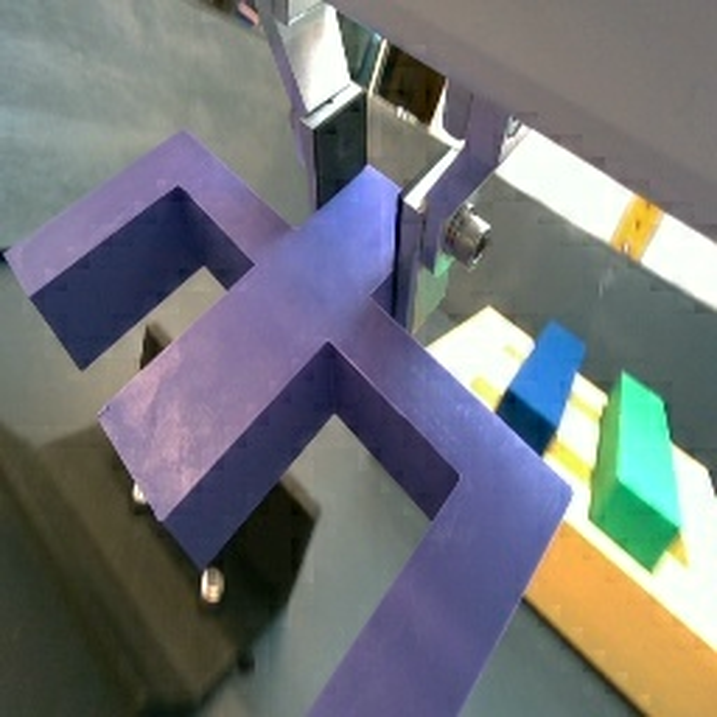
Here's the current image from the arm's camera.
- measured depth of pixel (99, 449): 218 mm
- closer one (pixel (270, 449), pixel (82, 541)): pixel (270, 449)
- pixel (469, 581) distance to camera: 87 mm
